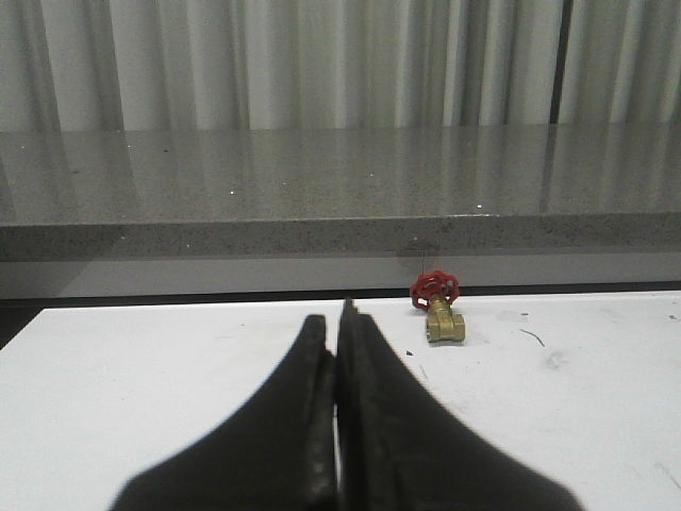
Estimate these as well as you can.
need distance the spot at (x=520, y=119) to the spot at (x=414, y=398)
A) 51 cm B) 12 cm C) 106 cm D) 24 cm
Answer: C
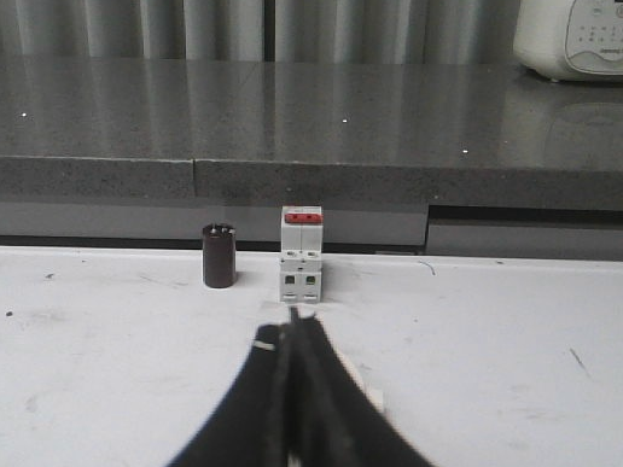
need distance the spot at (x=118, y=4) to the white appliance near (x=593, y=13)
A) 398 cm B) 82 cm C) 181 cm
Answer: B
